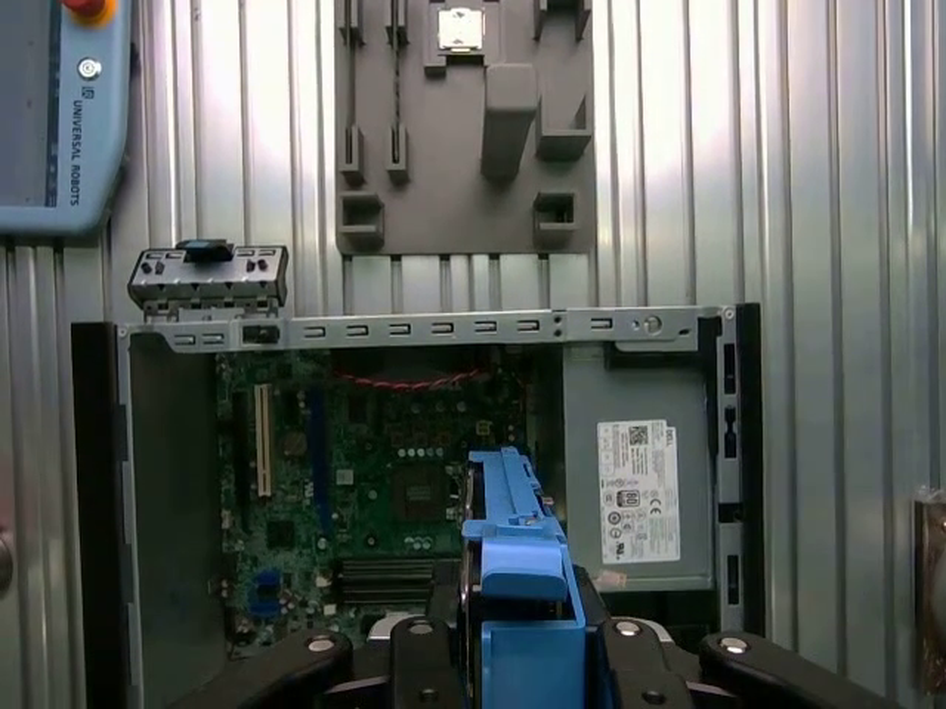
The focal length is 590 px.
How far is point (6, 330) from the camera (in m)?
0.47
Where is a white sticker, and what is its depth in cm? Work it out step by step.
Position in the image: (636, 473)
Edges: (636, 421), (641, 563)
Apparent size = √((641 - 636)² + (563 - 421)²) = 142 px
Actual size ≈ 7.8 cm
Distance = focal length × actual size / apparent size = 590 × 7.8 / 142 = 32.4 cm
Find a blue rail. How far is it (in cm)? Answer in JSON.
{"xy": [513, 539], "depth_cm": 13.2}
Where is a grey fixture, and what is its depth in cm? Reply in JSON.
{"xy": [460, 133], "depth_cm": 46.5}
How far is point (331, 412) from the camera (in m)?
0.46
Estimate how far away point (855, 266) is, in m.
0.47
